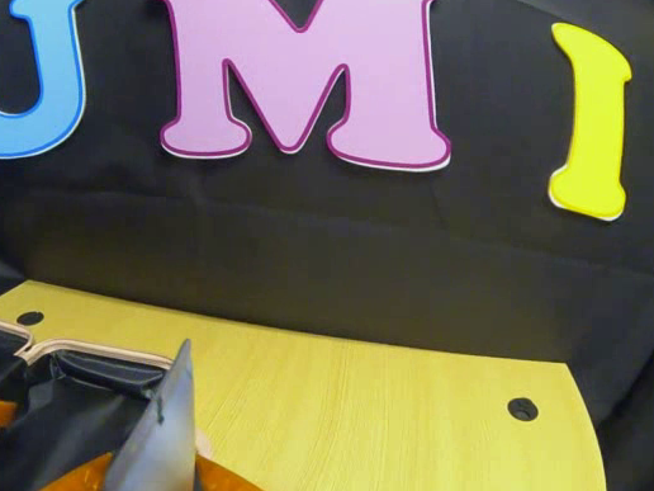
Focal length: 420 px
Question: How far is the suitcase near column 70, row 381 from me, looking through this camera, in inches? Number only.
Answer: 17.6

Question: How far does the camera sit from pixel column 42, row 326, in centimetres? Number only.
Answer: 58.1

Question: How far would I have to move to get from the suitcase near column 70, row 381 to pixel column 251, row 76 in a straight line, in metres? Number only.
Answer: 0.522

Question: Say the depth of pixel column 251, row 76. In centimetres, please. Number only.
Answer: 45.7

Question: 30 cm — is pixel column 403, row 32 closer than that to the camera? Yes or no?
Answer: no

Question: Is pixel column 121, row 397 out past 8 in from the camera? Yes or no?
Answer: yes

